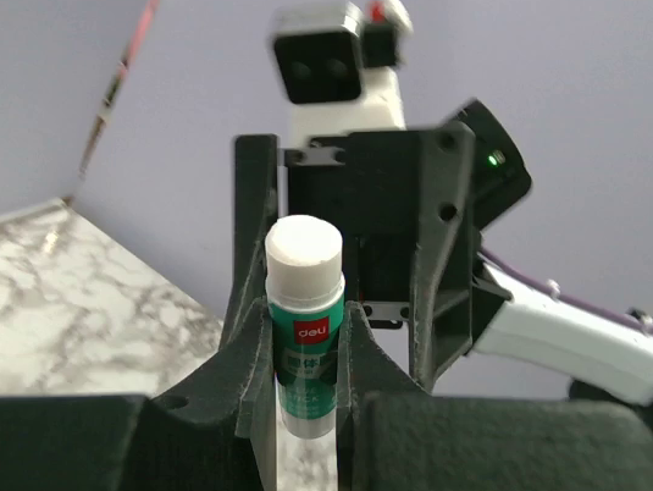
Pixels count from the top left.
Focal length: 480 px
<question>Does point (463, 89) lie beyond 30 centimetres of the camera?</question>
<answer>Yes</answer>
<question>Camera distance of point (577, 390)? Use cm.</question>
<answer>Estimated at 44.5 centimetres.</answer>
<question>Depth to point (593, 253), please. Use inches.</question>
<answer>Point (593, 253) sits about 27.4 inches away.</answer>
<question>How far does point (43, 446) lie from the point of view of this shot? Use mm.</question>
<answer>Estimated at 32 millimetres.</answer>
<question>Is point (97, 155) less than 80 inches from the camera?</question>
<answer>Yes</answer>
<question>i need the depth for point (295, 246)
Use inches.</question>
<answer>I'd estimate 4.3 inches.</answer>
